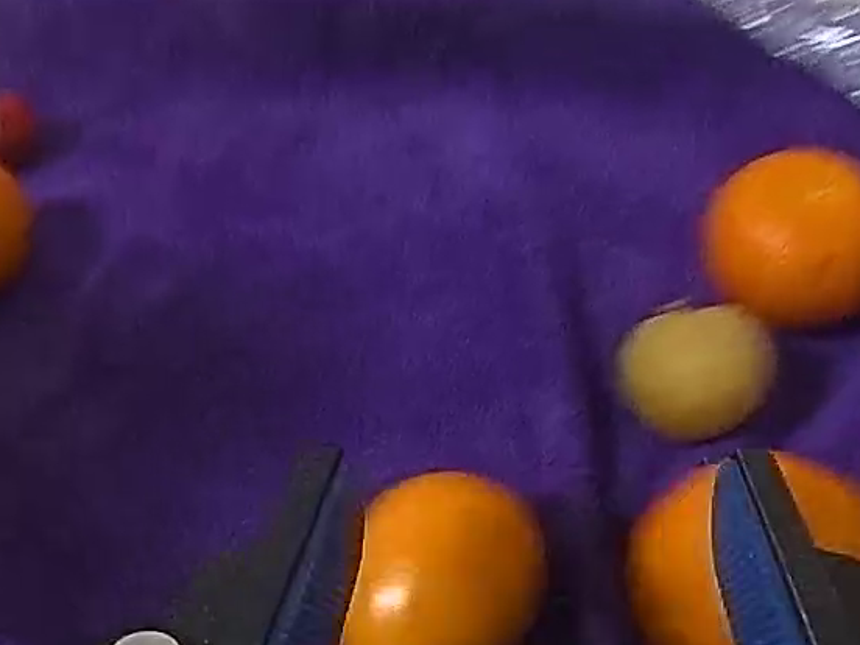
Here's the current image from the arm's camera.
[request] distance camera the orange fruit at (x=800, y=232)
[reply] I'd estimate 19.0cm.
[request] Teleop here, how wide is the pale round fruit at (x=695, y=374) so I can set the jaws?
[reply] Something like 3.0cm.
[request] The purple towel vs the pale round fruit at (x=695, y=374), which is nearer the lens?
[reply] Closer: the pale round fruit
